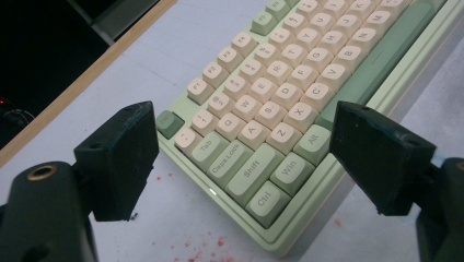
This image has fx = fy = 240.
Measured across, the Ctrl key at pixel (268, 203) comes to 2.1 cm.
